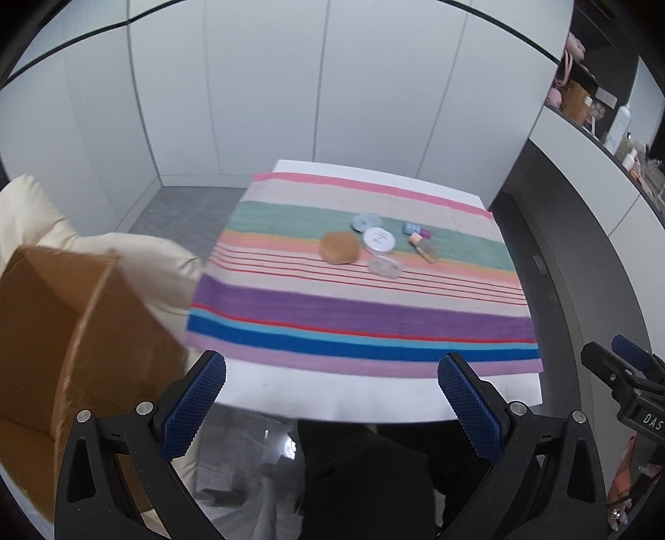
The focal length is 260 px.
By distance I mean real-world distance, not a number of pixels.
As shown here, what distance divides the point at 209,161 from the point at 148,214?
1.404 ft

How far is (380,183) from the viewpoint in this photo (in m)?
0.559

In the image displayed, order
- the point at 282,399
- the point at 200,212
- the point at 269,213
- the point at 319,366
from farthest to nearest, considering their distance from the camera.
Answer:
1. the point at 200,212
2. the point at 269,213
3. the point at 319,366
4. the point at 282,399

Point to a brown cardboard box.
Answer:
(62, 332)

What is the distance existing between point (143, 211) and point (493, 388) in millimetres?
1518

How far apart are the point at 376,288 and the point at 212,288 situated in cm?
25.0

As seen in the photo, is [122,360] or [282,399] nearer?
[122,360]

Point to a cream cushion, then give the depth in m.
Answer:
(137, 258), 0.307 m

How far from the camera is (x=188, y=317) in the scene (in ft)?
1.032

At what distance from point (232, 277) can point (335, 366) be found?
20.4 centimetres

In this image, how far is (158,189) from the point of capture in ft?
3.831

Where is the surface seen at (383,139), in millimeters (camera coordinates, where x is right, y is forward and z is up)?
(219, 926, 588)

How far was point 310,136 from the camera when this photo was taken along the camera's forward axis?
950 mm

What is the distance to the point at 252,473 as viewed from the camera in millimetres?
576

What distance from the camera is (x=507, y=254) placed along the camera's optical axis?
48.4cm

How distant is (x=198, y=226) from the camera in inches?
40.72

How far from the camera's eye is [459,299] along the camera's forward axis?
0.399 m

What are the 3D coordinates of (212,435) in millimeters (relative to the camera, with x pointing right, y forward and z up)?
(-362, 617, -473)

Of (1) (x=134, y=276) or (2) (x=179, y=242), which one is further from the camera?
(2) (x=179, y=242)
